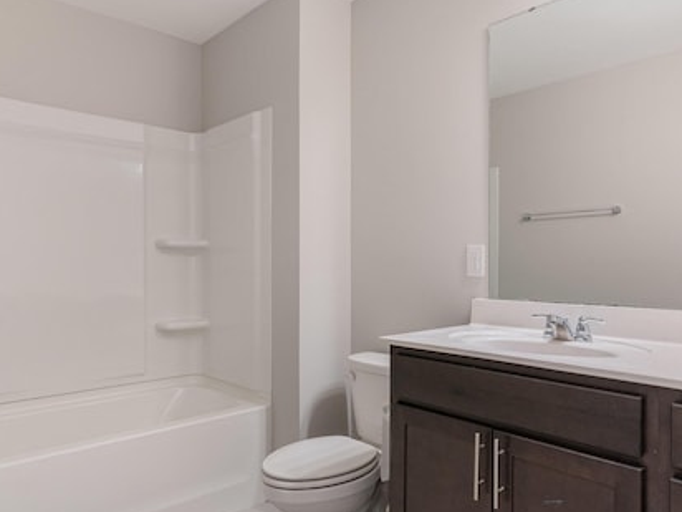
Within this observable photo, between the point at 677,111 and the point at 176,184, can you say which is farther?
the point at 176,184

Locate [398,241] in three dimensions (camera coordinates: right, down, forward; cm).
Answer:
(27, -7, 233)

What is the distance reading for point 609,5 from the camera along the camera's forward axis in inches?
67.2

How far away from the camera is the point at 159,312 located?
2.93 m

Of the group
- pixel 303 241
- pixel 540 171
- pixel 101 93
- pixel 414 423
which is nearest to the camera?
pixel 414 423

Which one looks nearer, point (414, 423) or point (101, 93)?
point (414, 423)

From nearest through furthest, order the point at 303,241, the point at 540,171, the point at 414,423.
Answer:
the point at 414,423 < the point at 540,171 < the point at 303,241

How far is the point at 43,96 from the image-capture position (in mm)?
2644

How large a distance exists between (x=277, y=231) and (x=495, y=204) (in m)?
1.09

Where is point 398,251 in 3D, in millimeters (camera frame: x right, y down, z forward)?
(273, -22, 2333)

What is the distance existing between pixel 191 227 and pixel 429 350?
2.01 meters

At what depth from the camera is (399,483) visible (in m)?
1.57

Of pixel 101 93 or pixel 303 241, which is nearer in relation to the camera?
pixel 303 241

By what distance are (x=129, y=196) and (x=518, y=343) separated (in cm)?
224

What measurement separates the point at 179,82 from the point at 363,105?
1.30 m

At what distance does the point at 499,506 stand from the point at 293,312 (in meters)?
1.34

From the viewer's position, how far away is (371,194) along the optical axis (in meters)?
2.47

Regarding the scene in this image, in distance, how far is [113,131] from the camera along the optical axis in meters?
2.77

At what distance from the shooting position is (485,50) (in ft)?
6.59

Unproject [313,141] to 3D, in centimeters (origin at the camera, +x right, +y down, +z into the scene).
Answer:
(-13, -56, 244)

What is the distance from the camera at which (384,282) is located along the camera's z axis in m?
2.39

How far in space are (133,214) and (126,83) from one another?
0.77 metres

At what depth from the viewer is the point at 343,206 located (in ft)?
8.40
